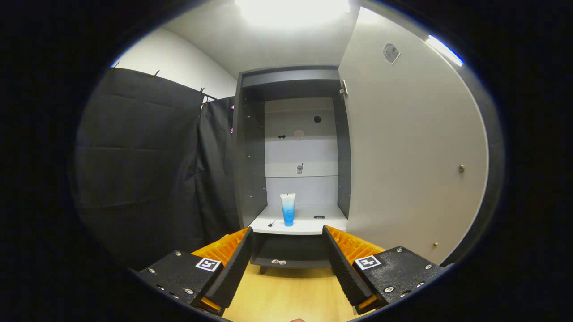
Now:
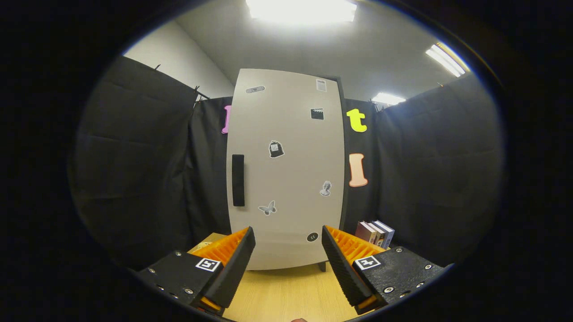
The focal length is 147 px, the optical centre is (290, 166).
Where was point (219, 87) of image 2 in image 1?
[226, 86]
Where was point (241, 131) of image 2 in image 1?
moved
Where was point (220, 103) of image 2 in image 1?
[227, 104]
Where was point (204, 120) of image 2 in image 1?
[212, 122]
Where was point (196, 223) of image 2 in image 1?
[210, 225]
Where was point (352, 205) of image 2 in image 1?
hidden
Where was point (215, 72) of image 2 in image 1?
[220, 72]
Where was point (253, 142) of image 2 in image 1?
moved
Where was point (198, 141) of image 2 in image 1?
[208, 143]
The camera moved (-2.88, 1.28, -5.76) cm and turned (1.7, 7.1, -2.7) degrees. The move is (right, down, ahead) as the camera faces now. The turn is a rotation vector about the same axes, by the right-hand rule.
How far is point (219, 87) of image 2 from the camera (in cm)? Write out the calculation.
Same point in image 1: (226, 86)
Lens distortion: too large to triangulate
Depth by eye ≈ 182.1 cm
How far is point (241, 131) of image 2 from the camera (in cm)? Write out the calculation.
Same point in image 1: it moved, so can't triangulate
Depth by eye ≈ 32.7 cm
